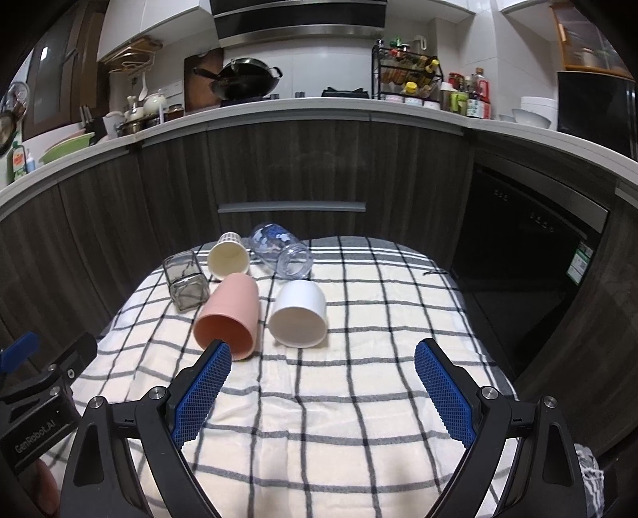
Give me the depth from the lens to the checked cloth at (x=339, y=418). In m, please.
Maybe 0.213 m.
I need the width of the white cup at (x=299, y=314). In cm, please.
6.2 cm, roughly.
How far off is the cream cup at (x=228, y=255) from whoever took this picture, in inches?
15.1 in from the camera.
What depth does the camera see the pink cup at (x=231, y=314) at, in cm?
Approximately 23.9 cm.
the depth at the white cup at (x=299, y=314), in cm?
That's 26.3 cm.
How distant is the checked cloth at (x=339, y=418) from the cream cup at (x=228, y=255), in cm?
Close to 29.7 cm.
